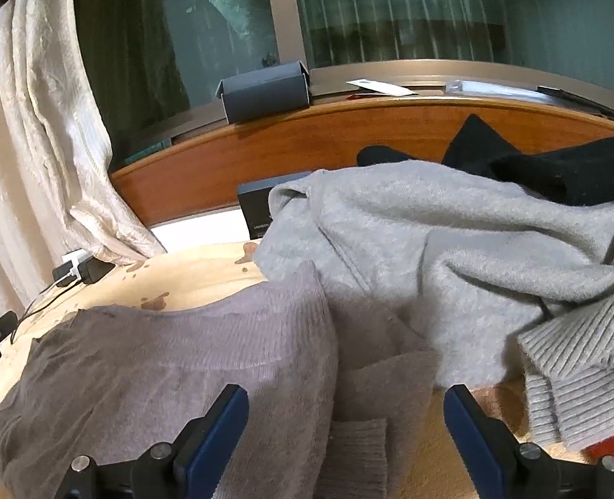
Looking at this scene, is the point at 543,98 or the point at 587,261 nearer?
the point at 587,261

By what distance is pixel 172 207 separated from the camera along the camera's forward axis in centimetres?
46.1

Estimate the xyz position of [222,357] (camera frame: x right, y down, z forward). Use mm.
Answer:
(-61, 74, 204)

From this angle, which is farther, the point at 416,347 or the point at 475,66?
the point at 475,66

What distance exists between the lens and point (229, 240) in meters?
0.47

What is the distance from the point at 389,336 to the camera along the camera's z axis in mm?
166

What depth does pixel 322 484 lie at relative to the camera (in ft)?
0.35

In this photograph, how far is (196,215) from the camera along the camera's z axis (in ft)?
1.51

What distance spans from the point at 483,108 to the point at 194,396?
39.5 cm

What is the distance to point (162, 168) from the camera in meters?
0.43

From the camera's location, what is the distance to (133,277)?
43.1 cm

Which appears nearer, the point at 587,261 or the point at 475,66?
the point at 587,261

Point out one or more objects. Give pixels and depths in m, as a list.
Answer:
- black garment (566, 168): 0.129 m
- dark box (254, 208): 0.392 m
- grey sweater (466, 253): 0.145 m

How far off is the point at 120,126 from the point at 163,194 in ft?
0.88

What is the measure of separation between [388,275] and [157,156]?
394mm

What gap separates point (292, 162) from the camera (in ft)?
1.26

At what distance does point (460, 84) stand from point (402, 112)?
0.388ft

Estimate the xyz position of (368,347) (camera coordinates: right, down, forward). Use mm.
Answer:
(34, 55, 164)
